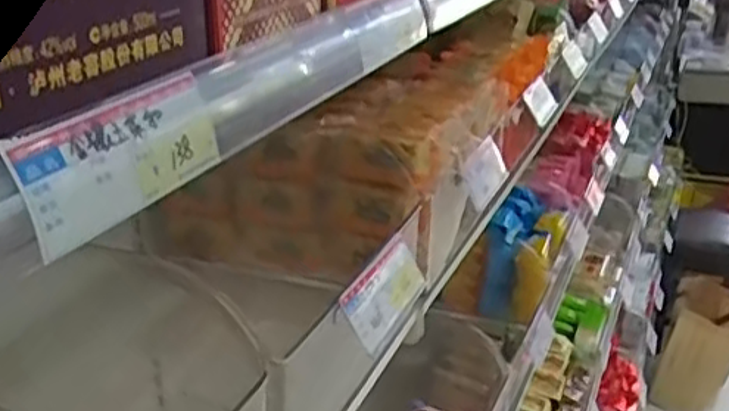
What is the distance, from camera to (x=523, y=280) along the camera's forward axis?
123.4cm

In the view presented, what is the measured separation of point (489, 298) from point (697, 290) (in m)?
1.59

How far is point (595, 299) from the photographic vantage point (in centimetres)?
173.1

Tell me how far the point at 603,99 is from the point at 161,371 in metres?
1.61

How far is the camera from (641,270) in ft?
7.76

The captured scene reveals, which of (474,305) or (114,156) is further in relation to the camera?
(474,305)

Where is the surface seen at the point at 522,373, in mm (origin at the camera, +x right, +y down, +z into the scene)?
(187, 200, 976)

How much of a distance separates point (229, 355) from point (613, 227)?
5.218 feet

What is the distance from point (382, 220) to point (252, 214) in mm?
127

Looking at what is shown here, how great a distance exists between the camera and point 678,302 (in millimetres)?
2586

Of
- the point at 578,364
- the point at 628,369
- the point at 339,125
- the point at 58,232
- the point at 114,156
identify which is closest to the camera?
the point at 58,232

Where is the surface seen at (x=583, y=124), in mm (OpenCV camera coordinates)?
(491, -181, 1837)

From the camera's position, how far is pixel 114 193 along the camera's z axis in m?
0.29

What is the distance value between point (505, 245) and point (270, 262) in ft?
1.86

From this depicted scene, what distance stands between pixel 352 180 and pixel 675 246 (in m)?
2.21

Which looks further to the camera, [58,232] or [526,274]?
[526,274]

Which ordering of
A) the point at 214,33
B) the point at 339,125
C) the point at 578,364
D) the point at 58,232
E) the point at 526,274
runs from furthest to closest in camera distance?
the point at 578,364 → the point at 526,274 → the point at 339,125 → the point at 214,33 → the point at 58,232

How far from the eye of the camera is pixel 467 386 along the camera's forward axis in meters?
1.34

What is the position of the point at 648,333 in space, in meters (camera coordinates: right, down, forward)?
(0.769, 0.347, 2.222)

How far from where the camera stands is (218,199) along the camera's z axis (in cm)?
74.6

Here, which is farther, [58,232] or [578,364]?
[578,364]

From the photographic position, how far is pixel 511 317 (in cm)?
125.2

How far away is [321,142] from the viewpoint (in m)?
0.68
